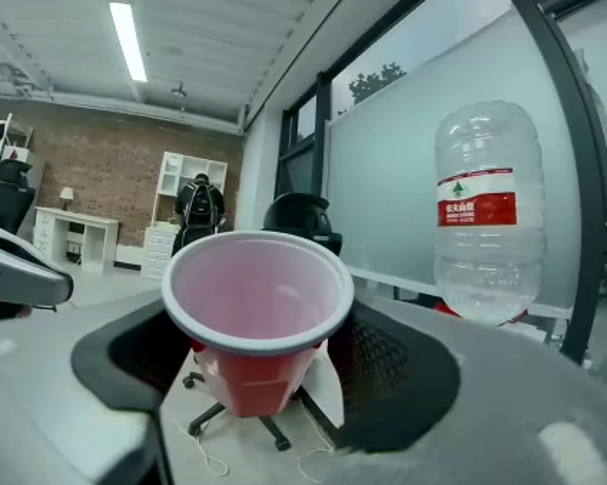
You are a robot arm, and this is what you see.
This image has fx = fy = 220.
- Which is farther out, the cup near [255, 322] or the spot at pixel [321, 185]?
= spot at pixel [321, 185]
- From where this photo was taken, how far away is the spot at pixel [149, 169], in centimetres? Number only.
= 253.8
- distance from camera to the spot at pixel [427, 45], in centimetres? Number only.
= 87.2
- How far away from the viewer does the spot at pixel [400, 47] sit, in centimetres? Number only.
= 103.3
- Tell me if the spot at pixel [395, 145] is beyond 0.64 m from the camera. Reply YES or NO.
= YES
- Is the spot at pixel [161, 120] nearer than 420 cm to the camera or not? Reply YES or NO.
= YES
